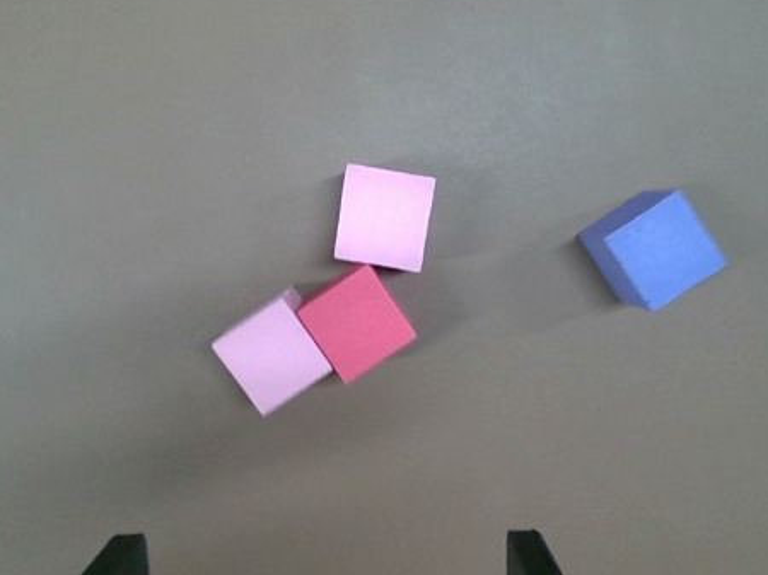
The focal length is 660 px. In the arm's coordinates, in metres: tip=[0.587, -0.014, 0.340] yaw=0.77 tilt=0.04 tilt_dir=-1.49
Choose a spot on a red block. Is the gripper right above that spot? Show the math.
Red block: at (355, 319)
Where the gripper would land: (362, 332)
Gap right in the picture ≈ -0.004 m
Gap up in the picture ≈ 0.008 m
Picture right, in the arm's axes = (cos(yaw), sin(yaw)) = (cos(0.77), sin(0.77)) = (0.718, 0.696)
Picture up, in the arm's axes = (-sin(yaw), cos(yaw)) = (-0.696, 0.718)
Move = gap right * picture right + gap up * picture up = -0.004 * (0.718, 0.696) + 0.008 * (-0.696, 0.718) = (-0.008, 0.003) m
Target = tip + move = (0.587, -0.014) + (-0.008, 0.003) = (0.579, -0.011) m
Length of the move = sqrt((-0.008)^2 + 0.003^2) = 0.009 m
Lined up (within 0.02 m)? 0.009 < 0.02, so yes
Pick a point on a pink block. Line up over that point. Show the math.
Pink block: at (386, 203)
Where the gripper would land: (362, 332)
Gap right in the picture ≈ 0.016 m
Gap up in the picture ≈ 0.086 m
Picture right, in the arm's axes = (cos(yaw), sin(yaw)) = (cos(0.77), sin(0.77)) = (0.718, 0.696)
Picture up, in the arm's axes = (-sin(yaw), cos(yaw)) = (-0.696, 0.718)
Move = gap right * picture right + gap up * picture up = 0.016 * (0.718, 0.696) + 0.086 * (-0.696, 0.718) = (-0.048, 0.073) m
Target = tip + move = (0.587, -0.014) + (-0.048, 0.073) = (0.539, 0.059) m
Length of the move = sqrt((-0.048)^2 + 0.073^2) = 0.087 m
Lined up before the move (within 0.02 m)? 0.087 >= 0.02, so no
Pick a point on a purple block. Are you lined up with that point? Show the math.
Purple block: at (651, 246)
Where the gripper would land: (362, 332)
Gap right in the picture ≈ 0.191 m
Gap up in the picture ≈ 0.056 m
Picture right, in the arm's axes = (cos(yaw), sin(yaw)) = (cos(0.77), sin(0.77)) = (0.718, 0.696)
Picture up, in the arm's axes = (-sin(yaw), cos(yaw)) = (-0.696, 0.718)
Move = gap right * picture right + gap up * picture up = 0.191 * (0.718, 0.696) + 0.056 * (-0.696, 0.718) = (0.098, 0.173) m
Target = tip + move = (0.587, -0.014) + (0.098, 0.173) = (0.685, 0.159) m
Length of the move = sqrt(0.098^2 + 0.173^2) = 0.199 m
Lined up (within 0.02 m)? 0.199 >= 0.02, so no
